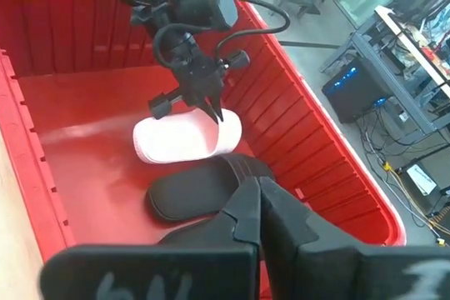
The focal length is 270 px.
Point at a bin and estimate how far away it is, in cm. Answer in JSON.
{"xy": [74, 75], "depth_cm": 51.4}
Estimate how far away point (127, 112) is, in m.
0.532
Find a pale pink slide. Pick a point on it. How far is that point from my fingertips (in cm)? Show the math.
Where the fingertips would meet: at (258, 195), depth ≈ 10.9 cm
Pale pink slide: at (181, 137), depth ≈ 47.7 cm
Forward = object depth - fingertip depth = 47.7 - 10.9 = 36.8 cm
Right of the fingertips ≈ -9.9 cm
Down from the fingertips ≈ -3.9 cm
Distance = √(forward² + right² + down²) = √(36.8² + (-9.9)² + (-3.9)²) = 38.3 cm
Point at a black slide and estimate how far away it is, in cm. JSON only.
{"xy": [188, 195], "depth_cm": 47.2}
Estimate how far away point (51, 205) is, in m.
0.226
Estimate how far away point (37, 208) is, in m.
0.218
